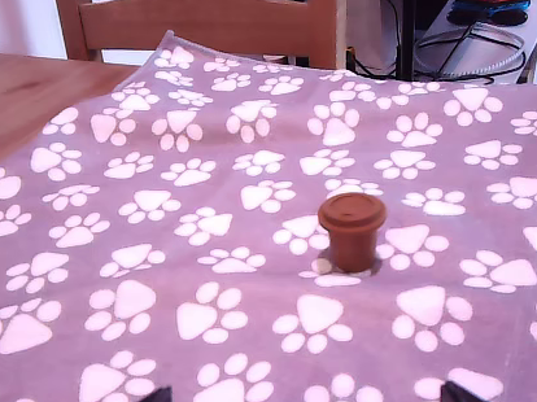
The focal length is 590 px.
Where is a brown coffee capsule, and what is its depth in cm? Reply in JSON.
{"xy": [352, 217], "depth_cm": 25.7}
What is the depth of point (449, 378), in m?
0.22
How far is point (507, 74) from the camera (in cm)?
121.9
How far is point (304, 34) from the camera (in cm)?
56.9
